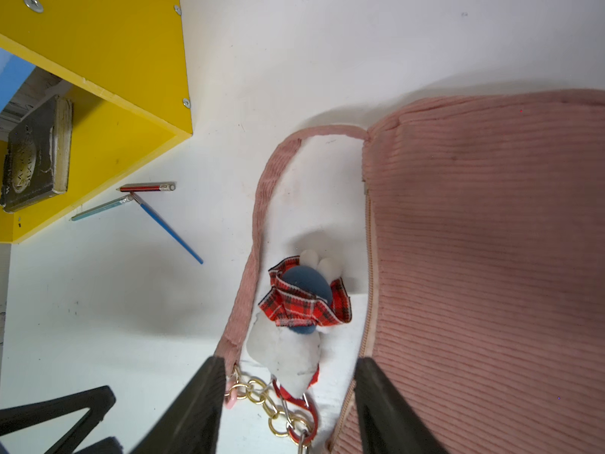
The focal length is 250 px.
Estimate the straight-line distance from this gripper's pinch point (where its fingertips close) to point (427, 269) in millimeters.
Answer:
103

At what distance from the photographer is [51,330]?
1.255ft

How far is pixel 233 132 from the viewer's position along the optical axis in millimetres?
257

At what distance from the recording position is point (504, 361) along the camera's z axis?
14.0cm

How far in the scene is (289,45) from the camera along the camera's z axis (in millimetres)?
238

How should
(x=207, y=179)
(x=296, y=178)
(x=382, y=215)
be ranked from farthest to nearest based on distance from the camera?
(x=207, y=179), (x=296, y=178), (x=382, y=215)

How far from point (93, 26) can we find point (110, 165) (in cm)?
17.8

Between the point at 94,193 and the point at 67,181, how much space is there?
0.079 metres

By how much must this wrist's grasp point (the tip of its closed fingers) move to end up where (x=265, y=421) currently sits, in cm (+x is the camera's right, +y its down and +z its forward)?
(-2.6, 10.2, 11.6)

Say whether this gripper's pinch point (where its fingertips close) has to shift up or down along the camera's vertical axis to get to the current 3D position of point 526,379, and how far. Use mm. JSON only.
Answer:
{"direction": "down", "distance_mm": 20}

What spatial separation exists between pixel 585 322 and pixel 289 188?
0.185 m

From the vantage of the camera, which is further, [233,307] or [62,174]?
[62,174]

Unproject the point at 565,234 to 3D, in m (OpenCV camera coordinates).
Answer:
(0.119, 0.003, 0.125)

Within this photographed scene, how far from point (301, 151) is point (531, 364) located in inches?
7.49

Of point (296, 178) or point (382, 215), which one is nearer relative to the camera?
point (382, 215)

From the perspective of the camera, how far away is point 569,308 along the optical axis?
0.127 meters

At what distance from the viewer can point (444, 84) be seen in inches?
7.13

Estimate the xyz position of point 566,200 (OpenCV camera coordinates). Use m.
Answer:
(0.118, -0.011, 0.124)

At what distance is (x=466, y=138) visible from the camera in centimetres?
13.9

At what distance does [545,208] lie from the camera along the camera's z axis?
12.7 cm

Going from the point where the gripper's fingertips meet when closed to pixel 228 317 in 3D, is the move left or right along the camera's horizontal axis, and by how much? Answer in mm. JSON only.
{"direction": "left", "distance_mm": 64}

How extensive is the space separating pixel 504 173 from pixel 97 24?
12.45 inches

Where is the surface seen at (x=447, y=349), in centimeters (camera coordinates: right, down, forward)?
(8.1, 6.5, 15.1)

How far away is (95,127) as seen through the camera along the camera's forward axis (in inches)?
14.12

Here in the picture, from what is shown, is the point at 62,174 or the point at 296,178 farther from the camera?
the point at 62,174

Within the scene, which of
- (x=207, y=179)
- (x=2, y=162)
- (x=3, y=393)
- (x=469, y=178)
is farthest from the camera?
(x=2, y=162)

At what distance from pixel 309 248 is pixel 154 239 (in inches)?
7.89
